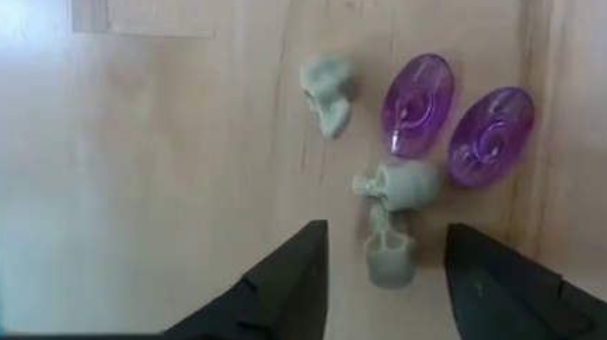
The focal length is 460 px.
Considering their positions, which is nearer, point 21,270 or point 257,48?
point 257,48

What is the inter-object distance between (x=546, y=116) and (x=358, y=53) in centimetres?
4.5

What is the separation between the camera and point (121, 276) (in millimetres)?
139

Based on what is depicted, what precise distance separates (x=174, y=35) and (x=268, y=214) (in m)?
0.053

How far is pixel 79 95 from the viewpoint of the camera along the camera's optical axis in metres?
0.133

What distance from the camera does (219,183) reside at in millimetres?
124

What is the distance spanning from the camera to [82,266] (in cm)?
14.3

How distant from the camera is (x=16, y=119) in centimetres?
14.2

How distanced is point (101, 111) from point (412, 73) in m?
0.086

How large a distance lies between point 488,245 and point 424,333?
0.120ft

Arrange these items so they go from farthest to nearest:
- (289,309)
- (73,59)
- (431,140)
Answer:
(73,59), (431,140), (289,309)

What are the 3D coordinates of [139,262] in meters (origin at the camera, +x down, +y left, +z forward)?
(0.027, 0.047, 0.136)

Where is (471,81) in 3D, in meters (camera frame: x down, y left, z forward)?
(-0.020, -0.038, 0.099)

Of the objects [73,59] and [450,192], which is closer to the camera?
[450,192]

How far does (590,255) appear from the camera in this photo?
9.6cm

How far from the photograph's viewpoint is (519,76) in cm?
9.5

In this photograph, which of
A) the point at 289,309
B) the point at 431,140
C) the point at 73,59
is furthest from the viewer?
the point at 73,59

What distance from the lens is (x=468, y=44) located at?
0.098 m

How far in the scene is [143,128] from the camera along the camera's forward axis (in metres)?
0.128

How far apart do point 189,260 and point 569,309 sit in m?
0.098

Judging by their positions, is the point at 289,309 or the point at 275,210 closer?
the point at 289,309

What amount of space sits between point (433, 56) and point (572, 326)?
0.209 ft

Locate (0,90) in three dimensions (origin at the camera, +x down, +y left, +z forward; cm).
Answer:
(-2.4, 8.9, 14.2)
